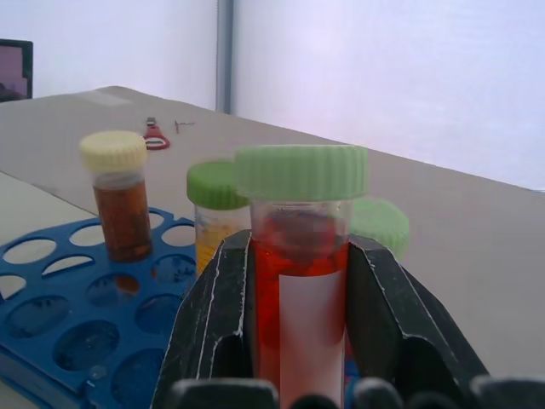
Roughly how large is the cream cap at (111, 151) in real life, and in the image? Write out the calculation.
Actual size ≈ 3.2 cm
Endpoints: (81, 154), (145, 148)
Size in pixels = √((145 - 81)² + (154 - 148)²) = 64 px
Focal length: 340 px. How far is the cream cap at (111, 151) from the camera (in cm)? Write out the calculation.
Distance from the camera = focal length × actual size / size in pixels = 340 × 3.2 / 64 = 17.0 cm
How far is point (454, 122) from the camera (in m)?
0.747
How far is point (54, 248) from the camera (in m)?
0.205
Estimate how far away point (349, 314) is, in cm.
8.4
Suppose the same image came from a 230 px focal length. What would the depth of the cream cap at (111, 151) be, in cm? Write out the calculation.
Distance from the camera = focal length × actual size / size in pixels = 230 × 3.2 / 64 = 11.5 cm
